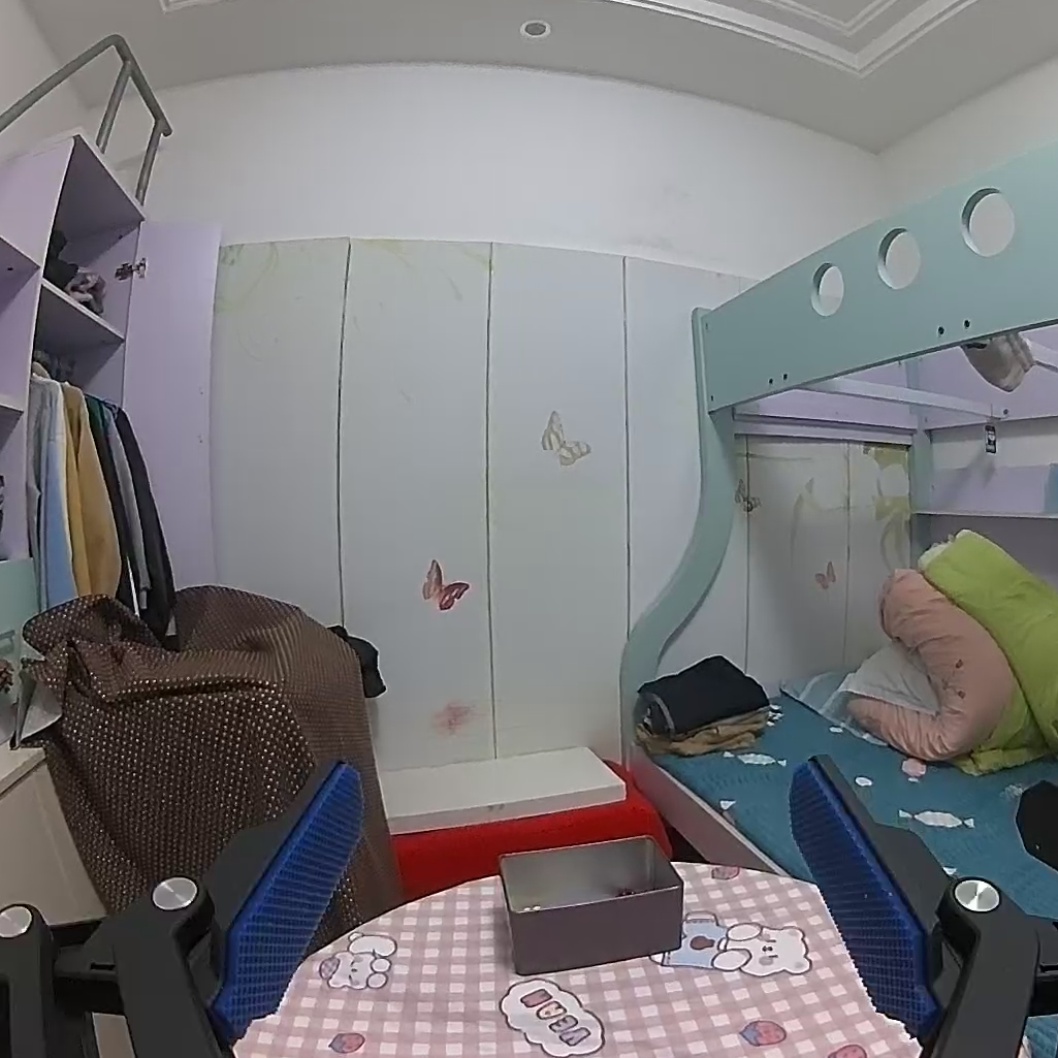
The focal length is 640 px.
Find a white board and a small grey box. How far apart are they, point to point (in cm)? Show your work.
White board: pixel (557, 508), depth ≈ 178.0 cm
Small grey box: pixel (591, 904), depth ≈ 46.4 cm
Offset across the image ≈ 49.5 cm
Depth offset = 178.0 − 46.4 = 131.6 cm
Total distance = √(offset across the image² + depth offset²) = √(49.5² + 131.6²) = 140.6 cm
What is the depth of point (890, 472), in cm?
210.7
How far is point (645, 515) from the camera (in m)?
1.86
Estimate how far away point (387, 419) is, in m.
1.61
